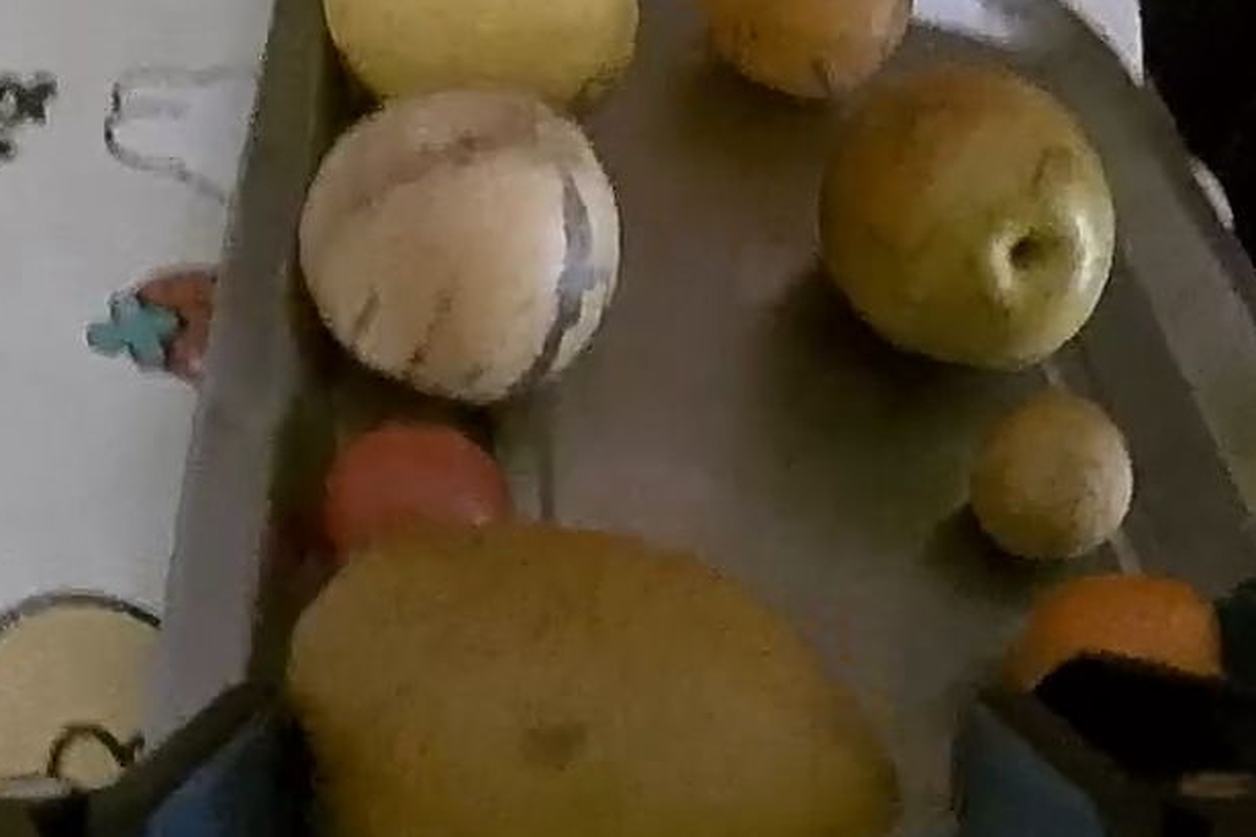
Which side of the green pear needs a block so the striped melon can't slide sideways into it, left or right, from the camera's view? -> left
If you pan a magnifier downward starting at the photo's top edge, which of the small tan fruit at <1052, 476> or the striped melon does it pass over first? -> the striped melon
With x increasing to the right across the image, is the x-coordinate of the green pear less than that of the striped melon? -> no
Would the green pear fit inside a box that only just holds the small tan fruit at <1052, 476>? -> no
